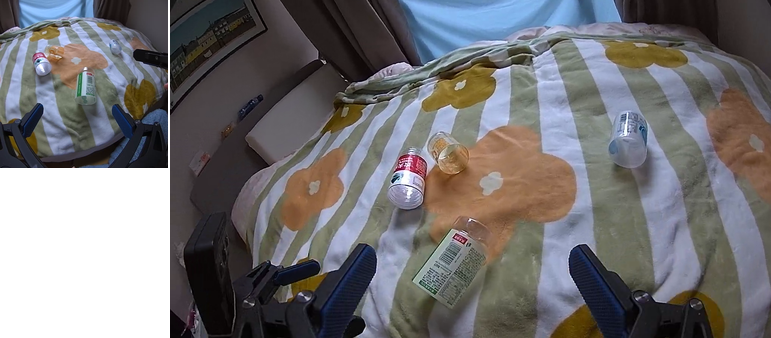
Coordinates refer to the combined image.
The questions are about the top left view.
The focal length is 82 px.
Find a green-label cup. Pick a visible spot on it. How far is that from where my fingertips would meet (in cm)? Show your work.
Where the fingertips would meet: at (77, 102), depth: about 13.1 cm
Green-label cup: at (86, 86), depth: about 21.3 cm
Forward = object depth - fingertip depth = 21.3 - 13.1 = 8.2 cm
Right of the fingertips: about 2.1 cm
Down from the fingertips: about -2.0 cm
Distance = sqrt(forward^2 + right^2 + down^2) = sqrt(8.2^2 + 2.1^2 + (-2.0)^2) = 8.7 cm
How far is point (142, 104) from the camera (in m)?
0.26
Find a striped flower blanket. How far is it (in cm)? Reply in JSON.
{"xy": [15, 92], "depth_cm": 24.5}
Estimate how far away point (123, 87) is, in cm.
27.1
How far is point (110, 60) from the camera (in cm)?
35.4
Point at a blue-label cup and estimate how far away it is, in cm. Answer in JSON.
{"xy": [115, 46], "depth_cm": 36.0}
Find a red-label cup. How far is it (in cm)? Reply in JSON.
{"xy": [40, 64], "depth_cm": 25.8}
